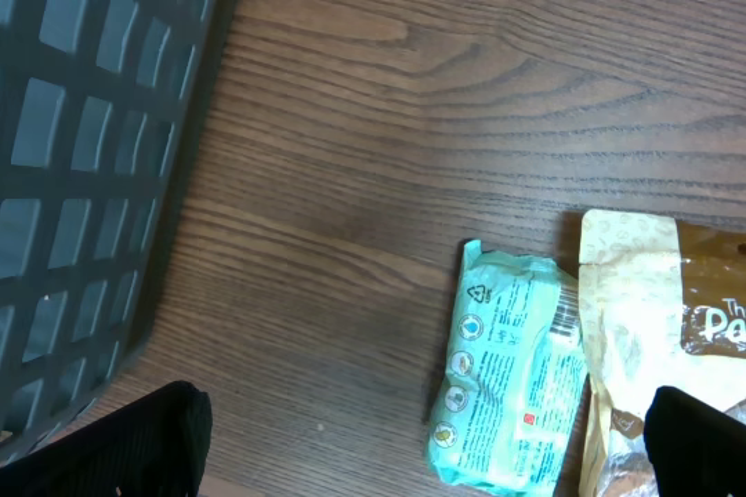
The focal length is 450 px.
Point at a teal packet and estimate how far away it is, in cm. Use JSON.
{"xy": [507, 402], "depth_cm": 22.6}
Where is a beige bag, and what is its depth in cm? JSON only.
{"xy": [721, 311], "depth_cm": 19.8}
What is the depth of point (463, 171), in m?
0.246
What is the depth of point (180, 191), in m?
0.248
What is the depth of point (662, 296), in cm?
19.9
